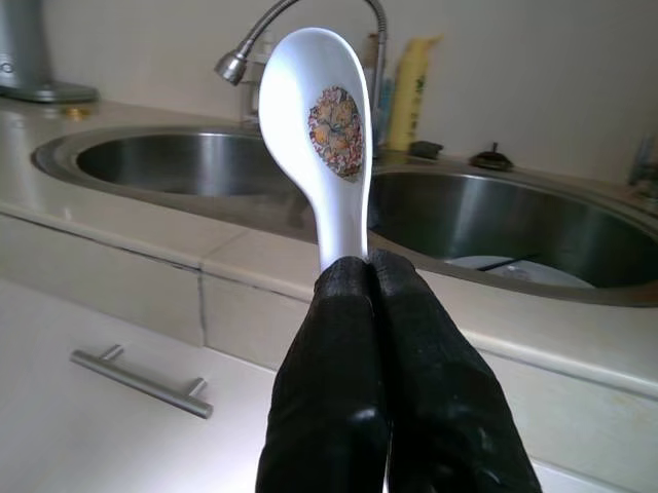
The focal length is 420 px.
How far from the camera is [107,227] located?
35.4 cm

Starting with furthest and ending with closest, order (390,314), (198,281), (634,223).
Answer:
(634,223) > (198,281) > (390,314)

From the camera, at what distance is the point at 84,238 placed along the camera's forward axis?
0.351 m

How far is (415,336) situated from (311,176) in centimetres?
9.0

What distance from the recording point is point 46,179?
46.0cm

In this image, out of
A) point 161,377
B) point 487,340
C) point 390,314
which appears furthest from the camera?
point 161,377

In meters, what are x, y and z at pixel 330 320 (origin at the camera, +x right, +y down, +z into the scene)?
(0.000, 0.013, 0.068)

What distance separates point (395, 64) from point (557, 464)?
65.2cm

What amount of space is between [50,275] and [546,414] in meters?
0.419

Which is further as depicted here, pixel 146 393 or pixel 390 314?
pixel 146 393

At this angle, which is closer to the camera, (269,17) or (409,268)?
(409,268)

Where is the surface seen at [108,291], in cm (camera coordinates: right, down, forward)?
(-19.1, 4.3, 36.0)

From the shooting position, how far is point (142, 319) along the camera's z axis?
1.171 feet

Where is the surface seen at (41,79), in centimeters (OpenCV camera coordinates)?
(-66.7, -37.6, 96.7)

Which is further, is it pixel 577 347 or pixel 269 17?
pixel 269 17

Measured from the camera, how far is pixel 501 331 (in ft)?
0.866

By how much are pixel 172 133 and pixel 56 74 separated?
51.6cm

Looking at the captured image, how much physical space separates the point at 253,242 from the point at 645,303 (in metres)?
0.311

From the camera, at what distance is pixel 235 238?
356 millimetres

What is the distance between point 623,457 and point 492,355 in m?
0.093

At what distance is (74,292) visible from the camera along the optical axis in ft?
1.248

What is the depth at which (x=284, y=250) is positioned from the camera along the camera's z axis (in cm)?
34.3

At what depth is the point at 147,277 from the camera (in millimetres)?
335
